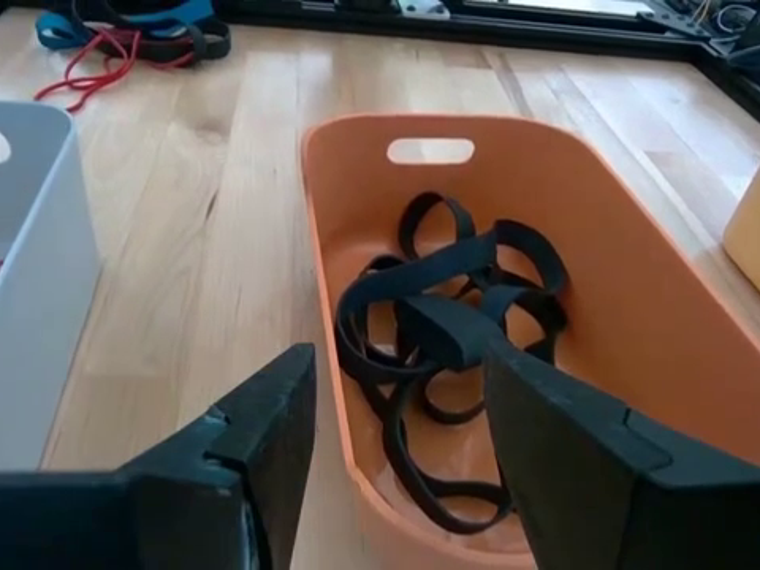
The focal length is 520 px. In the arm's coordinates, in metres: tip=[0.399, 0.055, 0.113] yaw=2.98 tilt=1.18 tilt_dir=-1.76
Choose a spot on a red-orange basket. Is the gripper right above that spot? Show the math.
Red-orange basket: pixel (630, 285)
Spot straight below the gripper: (367, 471)
Gap right in the image ≈ 0.120 m
Gap up in the image ≈ 0.098 m
Image right, in the arm's axes = (cos(yaw), sin(yaw)) = (cos(2.98), sin(2.98)) = (-0.987, 0.161)
Image up, in the arm's axes = (-sin(yaw), cos(yaw)) = (-0.161, -0.987)
Move = gap right × image right + gap up × image up = 0.120 × (-0.987, 0.161) + 0.098 × (-0.161, -0.987) = (-0.134, -0.077) m
Target = tip + move = (0.399, 0.055) + (-0.134, -0.077) = (0.265, -0.022) m
Length of the move = √((-0.134)² + (-0.077)²) = 0.155 m
Lined up (within 0.02 m)? 0.155 ≥ 0.02, so no
